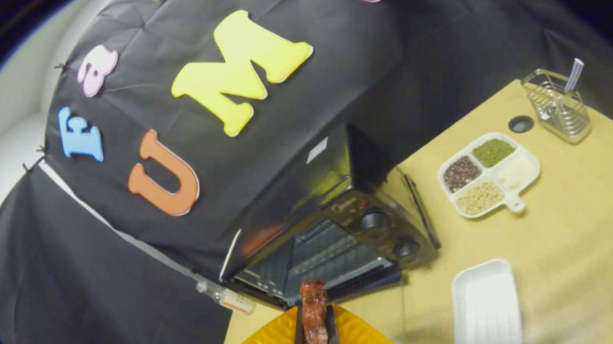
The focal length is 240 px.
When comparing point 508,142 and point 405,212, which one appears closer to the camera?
point 405,212

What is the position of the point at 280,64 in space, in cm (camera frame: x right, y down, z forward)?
(-6.9, -32.1, 56.3)

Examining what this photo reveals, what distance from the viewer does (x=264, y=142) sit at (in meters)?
0.659

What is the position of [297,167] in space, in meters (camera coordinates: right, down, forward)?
(-0.018, -0.010, 0.471)

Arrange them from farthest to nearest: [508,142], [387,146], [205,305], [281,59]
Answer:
1. [205,305]
2. [387,146]
3. [281,59]
4. [508,142]

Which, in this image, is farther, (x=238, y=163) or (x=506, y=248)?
(x=238, y=163)

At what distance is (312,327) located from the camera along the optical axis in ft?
0.292

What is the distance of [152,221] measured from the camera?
81.8 centimetres

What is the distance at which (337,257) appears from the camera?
0.423 m

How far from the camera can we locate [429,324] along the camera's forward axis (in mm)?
231

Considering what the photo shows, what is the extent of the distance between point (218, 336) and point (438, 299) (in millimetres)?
869

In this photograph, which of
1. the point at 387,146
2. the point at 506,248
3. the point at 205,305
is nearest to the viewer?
the point at 506,248

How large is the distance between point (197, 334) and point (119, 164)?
0.817 metres

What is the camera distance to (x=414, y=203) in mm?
341

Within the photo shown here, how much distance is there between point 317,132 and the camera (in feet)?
2.056

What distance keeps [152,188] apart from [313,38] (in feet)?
2.493

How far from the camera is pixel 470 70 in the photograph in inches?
19.02

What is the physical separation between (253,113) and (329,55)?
0.265m

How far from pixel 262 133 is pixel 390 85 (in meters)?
0.363

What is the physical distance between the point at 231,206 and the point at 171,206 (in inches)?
9.82

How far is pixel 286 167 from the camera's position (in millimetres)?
681

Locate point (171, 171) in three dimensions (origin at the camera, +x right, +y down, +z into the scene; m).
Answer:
(-0.451, -0.021, 0.727)

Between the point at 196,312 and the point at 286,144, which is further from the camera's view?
the point at 196,312
